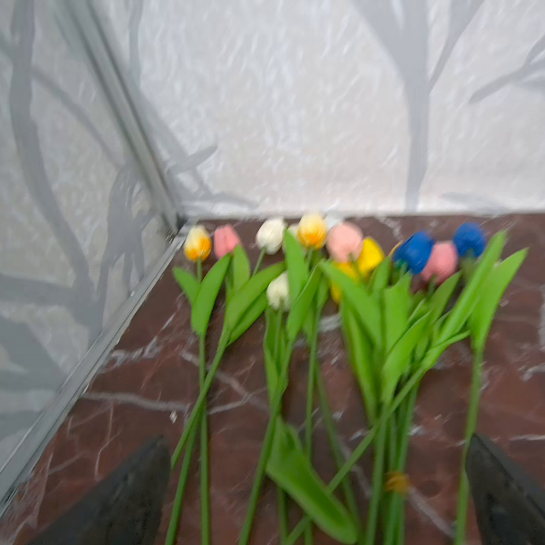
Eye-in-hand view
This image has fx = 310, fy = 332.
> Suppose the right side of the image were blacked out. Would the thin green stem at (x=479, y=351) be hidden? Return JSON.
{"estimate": "yes"}
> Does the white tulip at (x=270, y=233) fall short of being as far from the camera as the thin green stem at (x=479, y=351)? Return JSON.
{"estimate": "no"}
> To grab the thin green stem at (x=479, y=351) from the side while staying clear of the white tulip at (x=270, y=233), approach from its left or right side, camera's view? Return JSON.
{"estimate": "right"}
